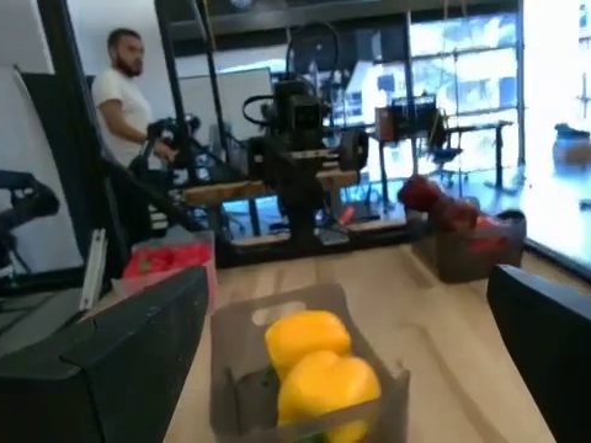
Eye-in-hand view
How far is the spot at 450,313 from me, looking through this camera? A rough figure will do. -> 19 inches
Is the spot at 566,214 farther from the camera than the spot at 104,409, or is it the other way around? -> the spot at 566,214
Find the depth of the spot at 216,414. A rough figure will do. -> 11 inches
